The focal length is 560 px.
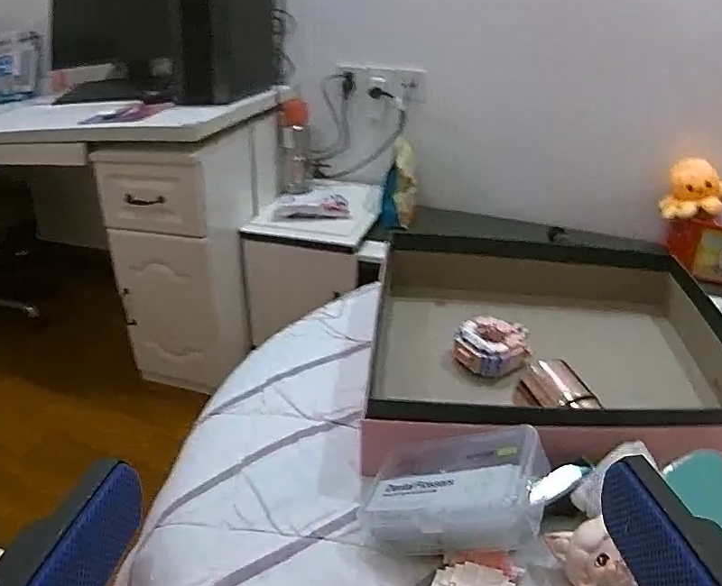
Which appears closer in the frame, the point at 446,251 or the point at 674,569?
the point at 674,569

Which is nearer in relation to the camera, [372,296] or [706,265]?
[372,296]

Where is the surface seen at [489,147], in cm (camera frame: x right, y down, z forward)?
(34.7, -39.6, 144.7)

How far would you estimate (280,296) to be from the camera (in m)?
1.394

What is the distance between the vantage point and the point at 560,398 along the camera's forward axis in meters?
0.318

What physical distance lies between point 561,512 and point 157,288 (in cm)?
119.3

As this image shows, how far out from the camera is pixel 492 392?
385 mm

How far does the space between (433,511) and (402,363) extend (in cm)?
17.6

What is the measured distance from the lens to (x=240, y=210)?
132.7cm

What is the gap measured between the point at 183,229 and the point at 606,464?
1091mm

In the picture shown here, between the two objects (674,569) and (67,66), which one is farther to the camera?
(67,66)

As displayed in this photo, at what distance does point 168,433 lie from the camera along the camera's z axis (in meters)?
1.310

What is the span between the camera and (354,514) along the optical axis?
0.293m

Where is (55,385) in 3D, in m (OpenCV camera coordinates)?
(-0.887, 0.265, 1.428)

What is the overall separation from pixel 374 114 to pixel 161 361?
888mm

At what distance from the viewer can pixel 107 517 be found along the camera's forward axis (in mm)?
90

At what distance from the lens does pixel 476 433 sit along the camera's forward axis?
0.980 ft

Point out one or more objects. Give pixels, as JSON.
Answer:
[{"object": "clear plastic case", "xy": [458, 494]}]
